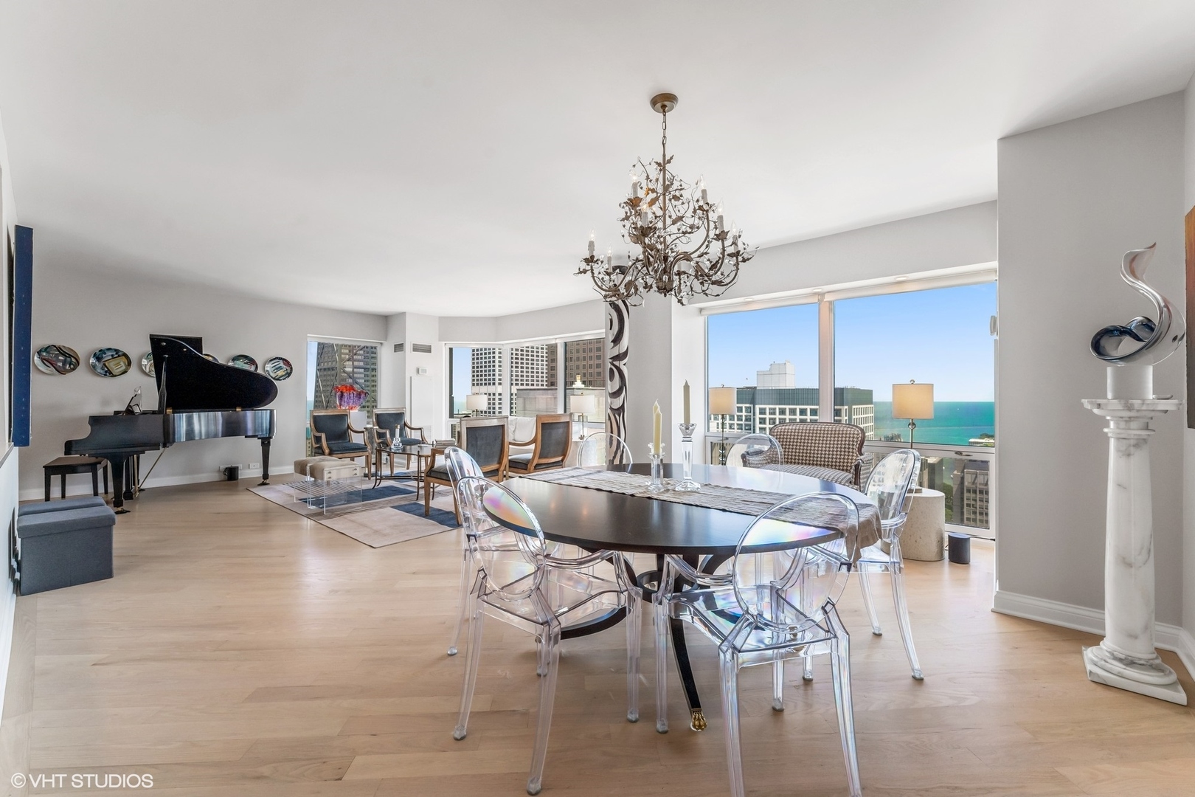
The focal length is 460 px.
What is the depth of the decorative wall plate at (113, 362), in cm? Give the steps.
Edges: (89, 362), (132, 362)
Real size ≈ 53.5 cm
Size in the image = 132 - 89 = 43 px
Depth = focal length · real size / size in the image = 460 · 53.5 / 43 = 572.3 cm
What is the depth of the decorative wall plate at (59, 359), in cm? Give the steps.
Edges: (33, 357), (79, 361)
Real size ≈ 55.6 cm
Size in the image = √((79 - 33)² + (361 - 357)²) = 46 px
Depth = focal length · real size / size in the image = 460 · 55.6 / 46 = 556.0 cm
